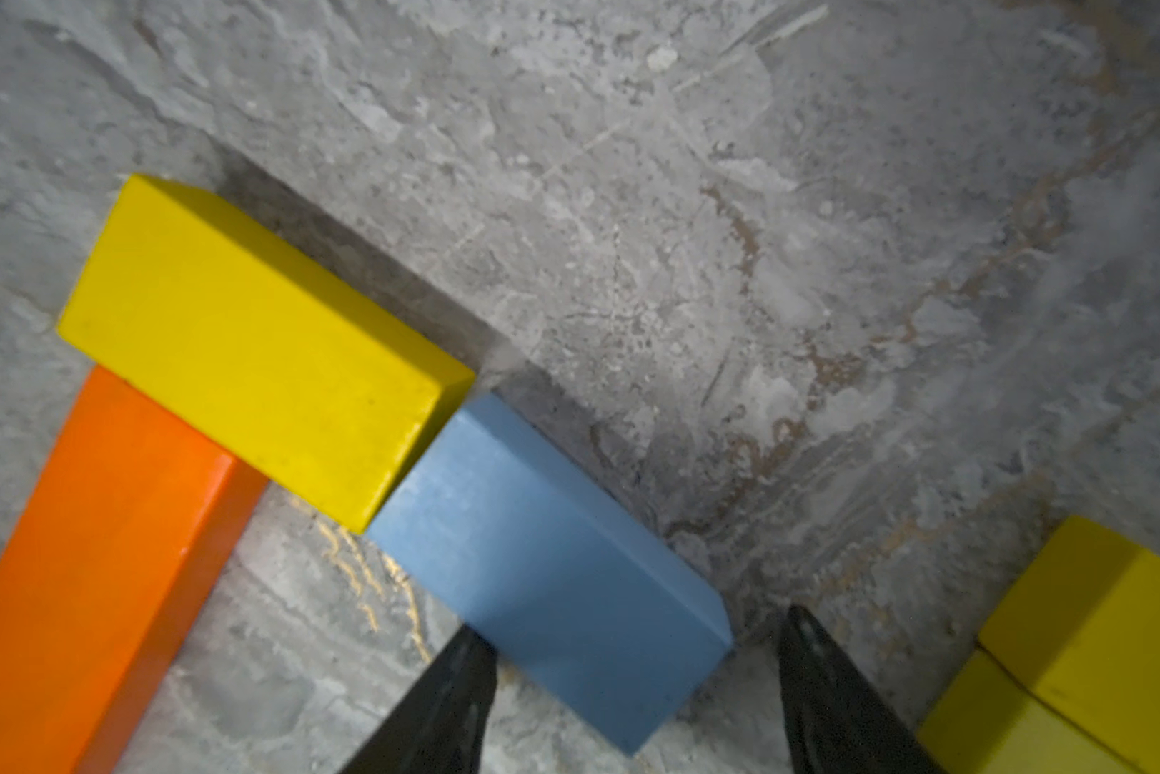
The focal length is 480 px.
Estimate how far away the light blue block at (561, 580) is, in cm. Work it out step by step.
Real span ~ 5.9 cm
Edge pixels: (422, 458), (690, 692)
Span in pixels = sqrt((690 - 422)**2 + (692 - 458)**2) = 356 px
Distance = focal length * real span / span in pixels = 480 * 5.9 / 356 = 8.0 cm
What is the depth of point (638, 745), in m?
0.085
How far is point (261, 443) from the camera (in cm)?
8.1
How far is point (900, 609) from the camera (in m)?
0.097
